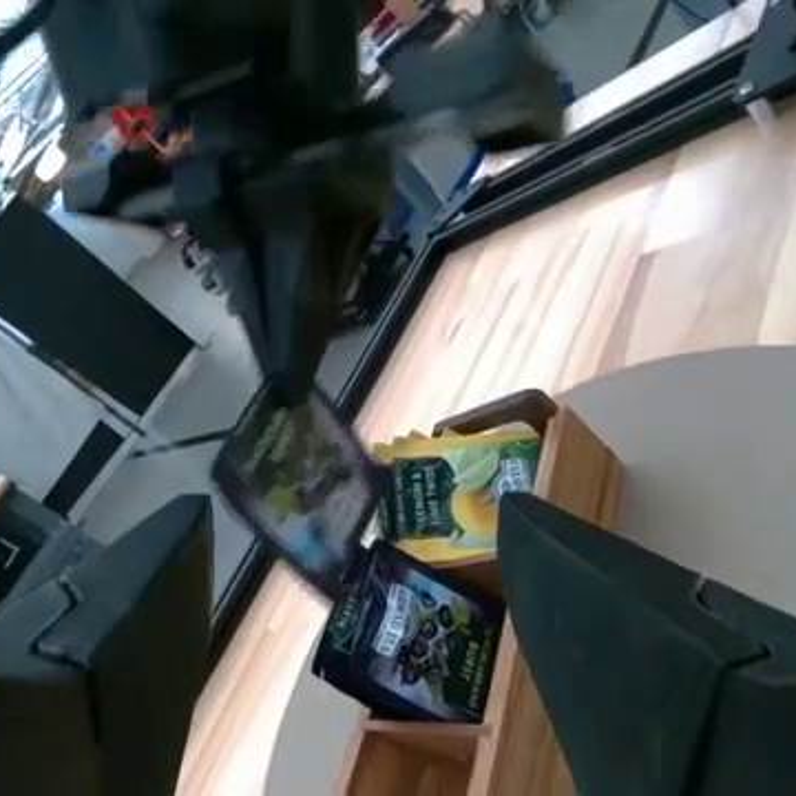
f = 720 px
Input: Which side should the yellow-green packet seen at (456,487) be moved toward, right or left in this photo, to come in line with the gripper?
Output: left
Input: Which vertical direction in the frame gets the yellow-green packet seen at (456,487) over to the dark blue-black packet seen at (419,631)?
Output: down
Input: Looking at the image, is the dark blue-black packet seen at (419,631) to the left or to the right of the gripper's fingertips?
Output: right
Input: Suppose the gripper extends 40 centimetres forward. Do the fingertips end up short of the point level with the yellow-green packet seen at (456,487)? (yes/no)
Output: No.
